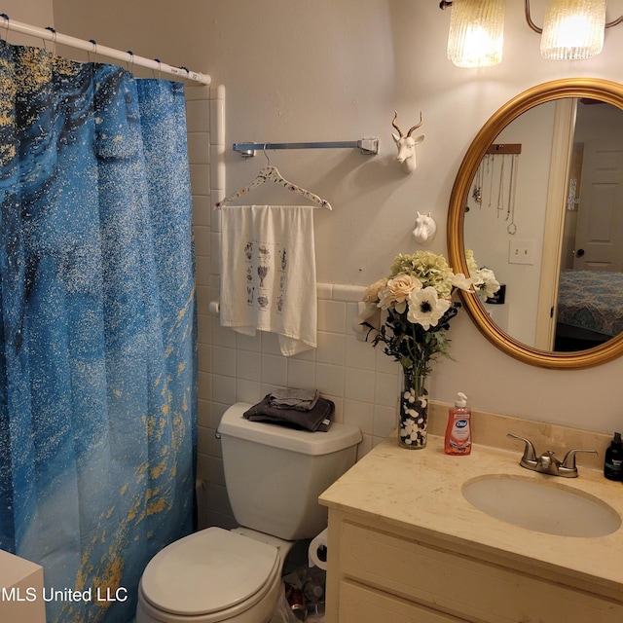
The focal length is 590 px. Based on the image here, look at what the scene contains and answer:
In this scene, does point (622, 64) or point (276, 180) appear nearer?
point (622, 64)

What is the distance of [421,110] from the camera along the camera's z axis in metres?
1.70

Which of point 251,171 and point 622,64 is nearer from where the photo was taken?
point 622,64

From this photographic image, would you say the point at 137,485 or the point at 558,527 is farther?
the point at 137,485

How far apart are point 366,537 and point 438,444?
447 mm

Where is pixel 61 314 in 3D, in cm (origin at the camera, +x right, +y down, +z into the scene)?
(-66, 1, 156)

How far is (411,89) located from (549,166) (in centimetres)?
45

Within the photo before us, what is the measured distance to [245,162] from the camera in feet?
6.61

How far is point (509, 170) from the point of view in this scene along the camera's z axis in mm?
1611

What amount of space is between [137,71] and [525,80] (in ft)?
4.45

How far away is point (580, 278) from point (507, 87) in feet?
1.80

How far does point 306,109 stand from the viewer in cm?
188

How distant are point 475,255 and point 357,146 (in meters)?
0.47

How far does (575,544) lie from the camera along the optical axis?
123cm

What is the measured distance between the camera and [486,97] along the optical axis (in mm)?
1608

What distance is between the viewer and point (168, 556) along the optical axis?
171cm

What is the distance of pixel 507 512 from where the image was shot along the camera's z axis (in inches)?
60.9

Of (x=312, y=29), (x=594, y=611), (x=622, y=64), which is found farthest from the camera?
(x=312, y=29)

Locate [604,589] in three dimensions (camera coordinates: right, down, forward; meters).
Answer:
(0.57, 0.54, 1.15)

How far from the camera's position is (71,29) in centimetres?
228

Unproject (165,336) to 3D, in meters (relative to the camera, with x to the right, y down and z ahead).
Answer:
(-0.48, 0.08, 1.97)

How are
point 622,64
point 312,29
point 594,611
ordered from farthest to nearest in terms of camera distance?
1. point 312,29
2. point 622,64
3. point 594,611

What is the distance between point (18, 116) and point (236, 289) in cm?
83
